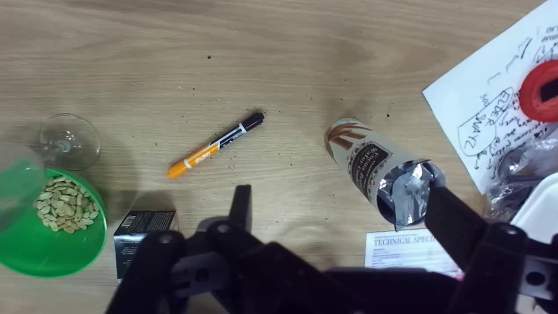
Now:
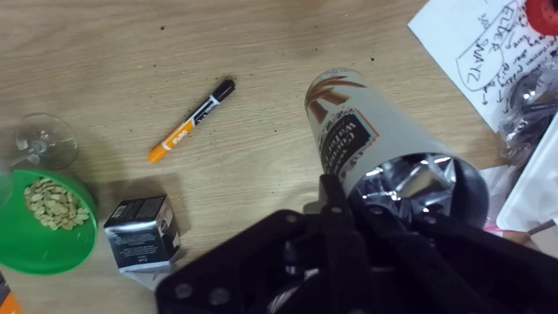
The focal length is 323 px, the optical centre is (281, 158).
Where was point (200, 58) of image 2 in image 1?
[237, 89]
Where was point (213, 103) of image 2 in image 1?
[241, 131]
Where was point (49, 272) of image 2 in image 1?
[45, 273]
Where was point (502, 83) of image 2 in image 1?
[492, 153]
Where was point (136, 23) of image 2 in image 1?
[185, 49]
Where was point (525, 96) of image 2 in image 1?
[510, 167]
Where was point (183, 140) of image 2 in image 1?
[204, 161]
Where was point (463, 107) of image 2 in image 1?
[458, 169]
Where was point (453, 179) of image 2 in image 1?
moved
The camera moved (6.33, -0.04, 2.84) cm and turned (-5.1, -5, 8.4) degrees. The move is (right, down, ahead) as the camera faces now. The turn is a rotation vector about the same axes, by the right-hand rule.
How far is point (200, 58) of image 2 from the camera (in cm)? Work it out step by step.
Match in image 1: (237, 89)
Lens distortion: small
Corrected for the turn = (237, 89) rotated by (5.1, 5, -8.4) degrees = (253, 64)
Disparity in x = 253 − 200 = 53 px
Pixels from centre = 253 − 281 = -28 px
Depth = (focal length × move right − pixels from centre × move ahead) / disparity = (323 × 6.33 − (-28) × 2.84) / 53 = (2044.59 − (-79.52)) / 53 = 2124.11 / 53 = 40.1 cm
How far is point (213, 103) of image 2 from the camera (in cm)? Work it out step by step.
Match in image 1: (241, 131)
Lens distortion: small
Corrected for the turn = (241, 131) rotated by (5.1, 5, -8.4) degrees = (263, 106)
Disparity in x = 263 − 213 = 50 px
Pixels from centre = 263 − 281 = -18 px
Depth = (focal length × move right − pixels from centre × move ahead) / disparity = (323 × 6.33 − (-18) × 2.84) / 50 = (2044.59 − (-51.12)) / 50 = 2095.71 / 50 = 41.9 cm
